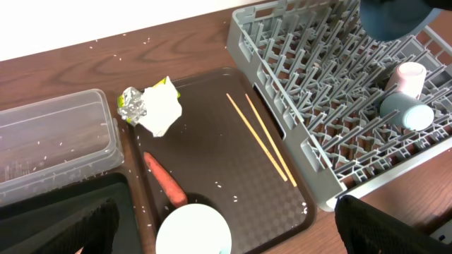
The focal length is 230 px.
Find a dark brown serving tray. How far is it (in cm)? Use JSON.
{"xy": [207, 151], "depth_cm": 48.3}
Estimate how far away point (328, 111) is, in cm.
54.5
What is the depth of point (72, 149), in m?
0.457
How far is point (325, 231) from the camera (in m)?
0.438
